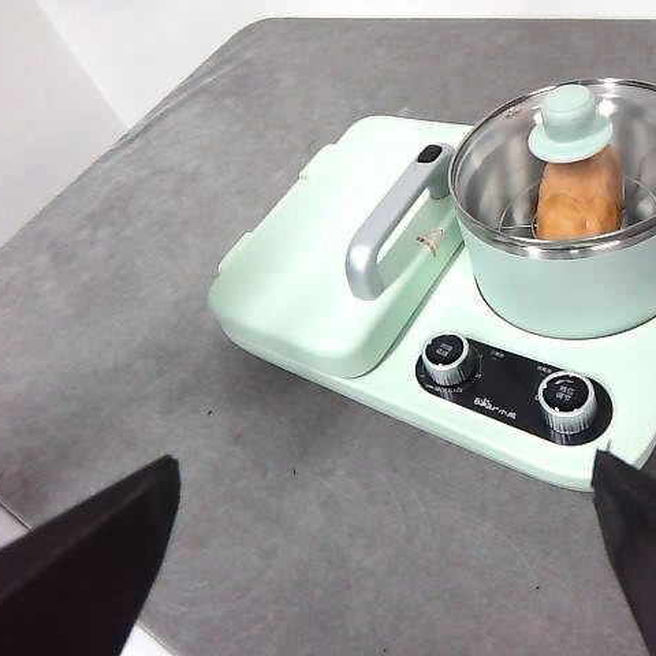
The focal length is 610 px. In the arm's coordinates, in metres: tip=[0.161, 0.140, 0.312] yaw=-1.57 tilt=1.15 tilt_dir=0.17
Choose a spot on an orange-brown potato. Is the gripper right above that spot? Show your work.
Orange-brown potato: pixel (580, 192)
Going straight down, the gripper lands: below the image
Gap right in the image ≈ 0.073 m
Gap up in the image ≈ 0.255 m
Image right, in the arm's axes = (cos(yaw), sin(yaw)) = (cos(-1.57), sin(-1.57)) = (0.001, -1.000)
Image up, in the arm's axes = (-sin(yaw), cos(yaw)) = (1.000, 0.001)
Move = gap right × image right + gap up × image up = 0.073 × (0.001, -1.000) + 0.255 × (1.000, 0.001) = (0.255, -0.073) m
Goal = tip + move = (0.161, 0.140) + (0.255, -0.073) = (0.416, 0.067) m
Length of the move = √(0.255² + (-0.073)²) = 0.265 m
Lined up (within 0.02 m)? 0.265 ≥ 0.02, so no
